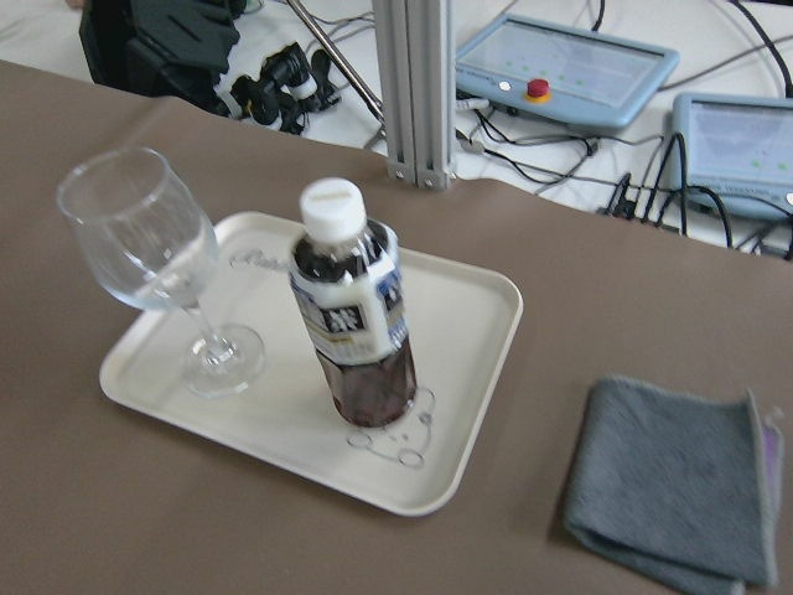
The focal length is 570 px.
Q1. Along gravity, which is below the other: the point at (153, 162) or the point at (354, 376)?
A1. The point at (354, 376)

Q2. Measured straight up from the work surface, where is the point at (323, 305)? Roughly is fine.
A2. 14 cm

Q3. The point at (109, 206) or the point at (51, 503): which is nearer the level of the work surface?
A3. The point at (51, 503)

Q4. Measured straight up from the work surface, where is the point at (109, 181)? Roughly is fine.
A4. 18 cm

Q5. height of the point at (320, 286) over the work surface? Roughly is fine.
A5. 15 cm

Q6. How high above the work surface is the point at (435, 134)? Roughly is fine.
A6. 7 cm

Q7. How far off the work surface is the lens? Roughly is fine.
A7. 40 cm

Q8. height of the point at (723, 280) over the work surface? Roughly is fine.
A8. 0 cm

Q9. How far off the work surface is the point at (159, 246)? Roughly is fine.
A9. 16 cm

